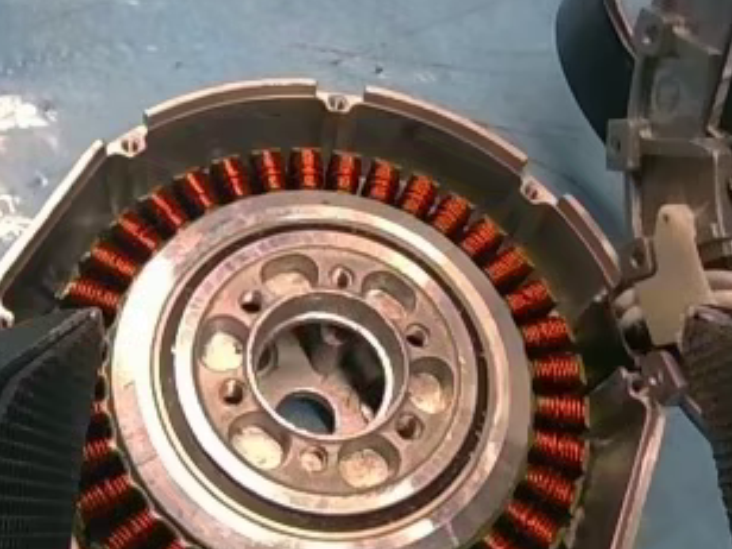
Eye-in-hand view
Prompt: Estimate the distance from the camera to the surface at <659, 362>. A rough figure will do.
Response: 0.14m

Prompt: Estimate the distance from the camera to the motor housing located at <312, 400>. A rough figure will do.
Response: 0.16m

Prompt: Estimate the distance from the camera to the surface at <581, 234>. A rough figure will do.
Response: 0.16m

